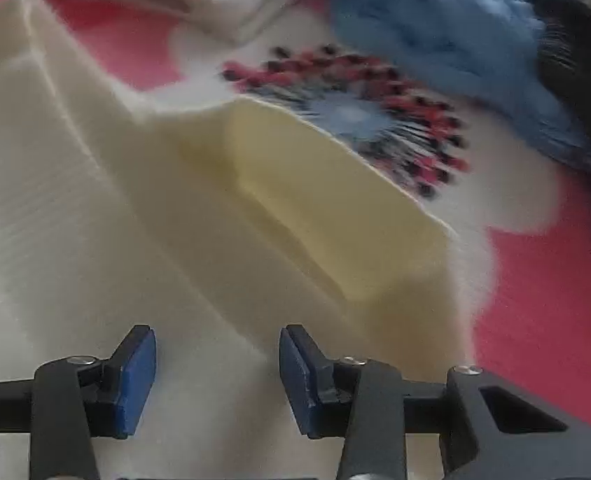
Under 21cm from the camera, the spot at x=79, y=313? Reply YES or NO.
YES.
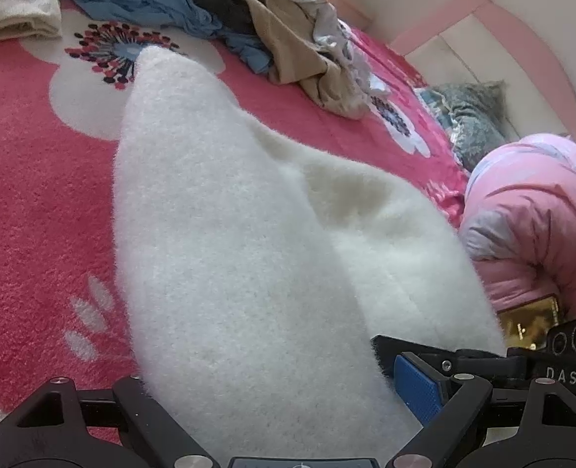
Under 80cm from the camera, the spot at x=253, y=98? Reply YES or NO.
YES.
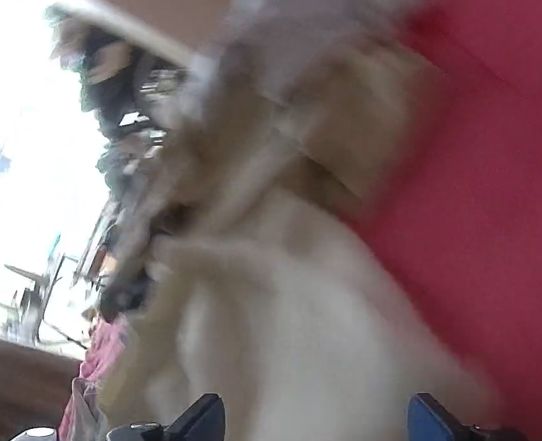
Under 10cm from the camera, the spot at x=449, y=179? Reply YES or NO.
NO.
